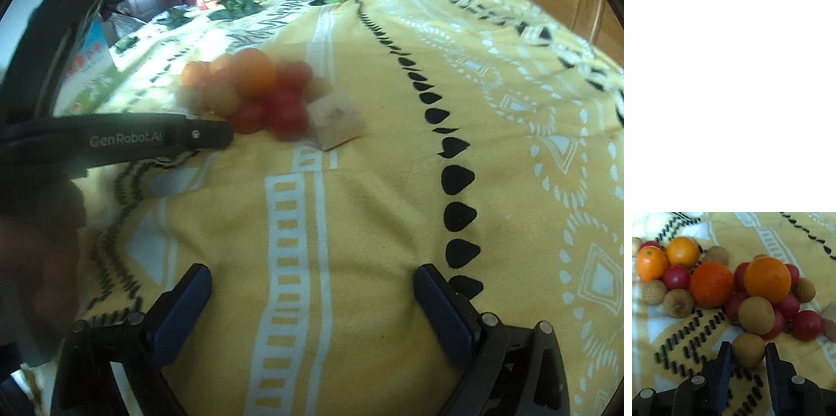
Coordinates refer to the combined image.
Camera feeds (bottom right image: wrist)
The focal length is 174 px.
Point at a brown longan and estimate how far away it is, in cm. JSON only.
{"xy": [749, 350], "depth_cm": 11.1}
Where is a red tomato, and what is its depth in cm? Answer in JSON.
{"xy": [807, 325], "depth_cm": 14.3}
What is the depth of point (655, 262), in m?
0.137
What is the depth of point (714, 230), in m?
0.190
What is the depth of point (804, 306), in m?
0.168
